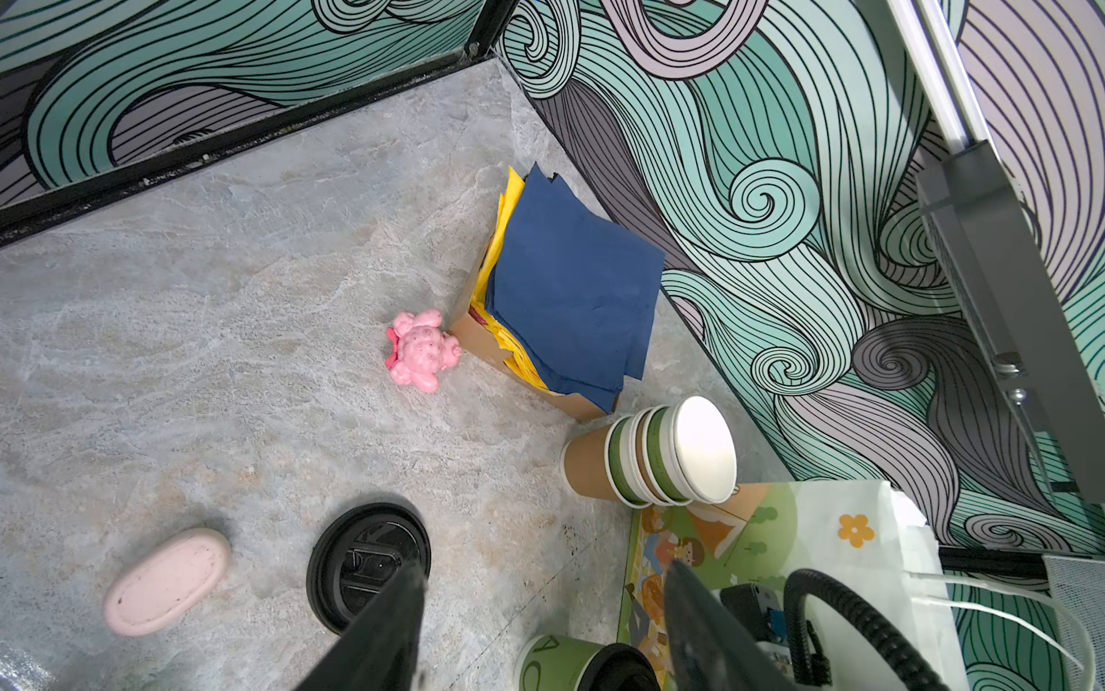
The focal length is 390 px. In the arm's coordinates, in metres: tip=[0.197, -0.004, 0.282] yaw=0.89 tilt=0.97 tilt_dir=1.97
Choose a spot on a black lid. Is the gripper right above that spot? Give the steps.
Black lid: pixel (377, 538)
Spot straight below the gripper: (344, 533)
Gap right in the image ≈ 0.024 m
Gap up in the image ≈ -0.005 m
Image right, in the arm's axes = (cos(yaw), sin(yaw)) = (cos(0.89), sin(0.89)) = (0.629, 0.777)
Image up, in the arm's axes = (-sin(yaw), cos(yaw)) = (-0.777, 0.629)
Move = gap right × image right + gap up × image up = 0.024 × (0.629, 0.777) + (-0.005) × (-0.777, 0.629) = (0.019, 0.016) m
New position = tip + move = (0.197, -0.004) + (0.019, 0.016) = (0.216, 0.012) m
Length of the move = √(0.019² + 0.016²) = 0.025 m
Lined up (within 0.02 m)? 0.025 ≥ 0.02, so no
